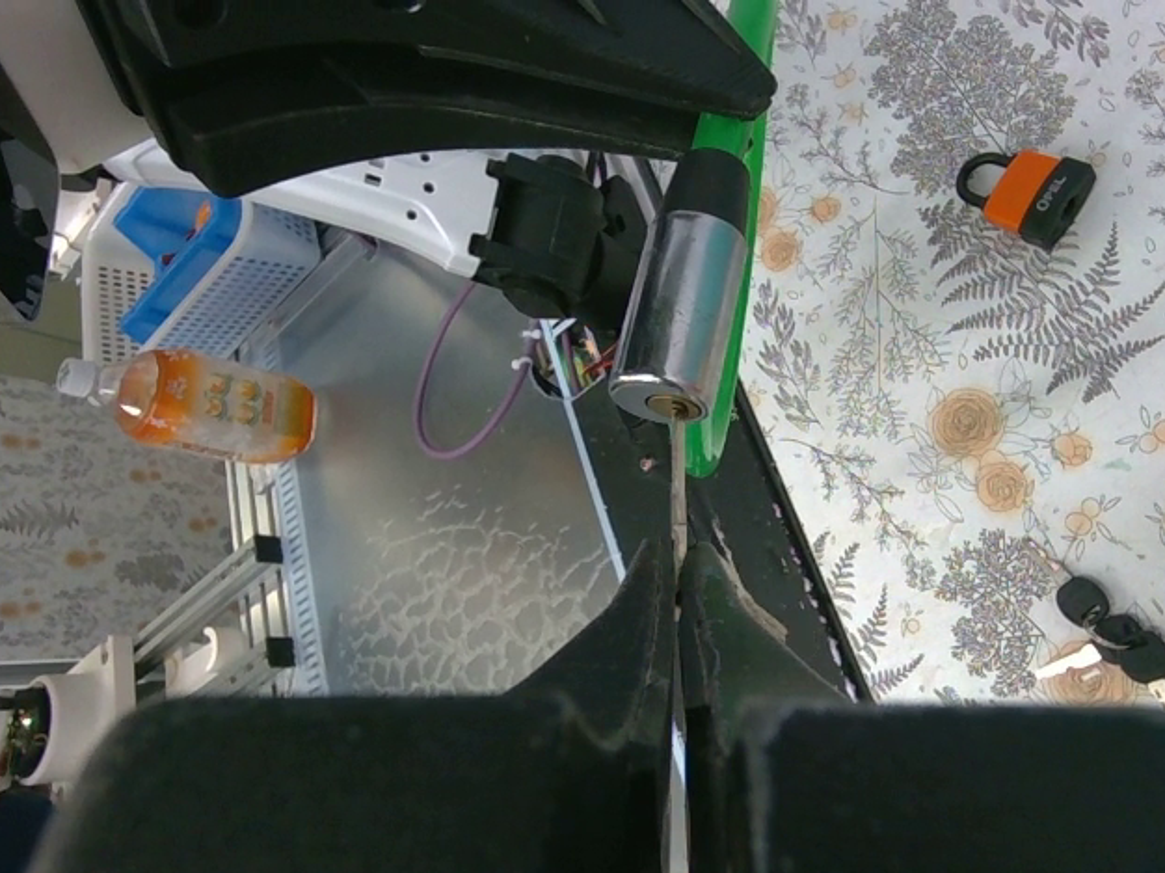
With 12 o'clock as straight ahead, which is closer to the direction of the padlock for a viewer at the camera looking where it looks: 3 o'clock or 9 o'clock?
3 o'clock
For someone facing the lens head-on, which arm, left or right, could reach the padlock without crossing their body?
left
